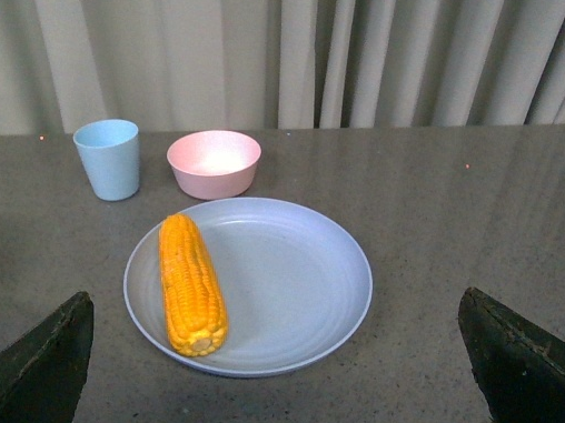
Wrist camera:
1. The cup located at 107,159 right of the gripper? Answer in JSON.
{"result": false}
2. Need to know: does aligning with the plate located at 294,277 require a leftward move of the jaws? Answer in JSON.
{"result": false}
3. How far must I push the gripper forward so the fingertips line up with the plate located at 294,277, in mm? Answer in JSON.
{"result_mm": 255}
